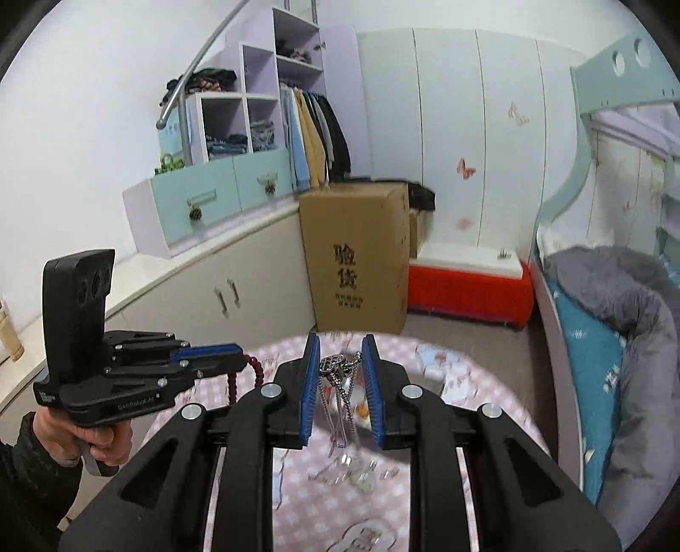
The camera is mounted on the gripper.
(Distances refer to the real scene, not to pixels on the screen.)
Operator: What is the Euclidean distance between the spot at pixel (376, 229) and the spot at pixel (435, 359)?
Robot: About 0.737 m.
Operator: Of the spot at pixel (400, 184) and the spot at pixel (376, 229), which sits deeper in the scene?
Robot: The spot at pixel (400, 184).
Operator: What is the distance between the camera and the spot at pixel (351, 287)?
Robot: About 1.235 m.
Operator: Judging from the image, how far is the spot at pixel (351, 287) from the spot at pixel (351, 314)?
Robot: About 0.162 m.
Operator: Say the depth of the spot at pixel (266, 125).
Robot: About 1.097 m.
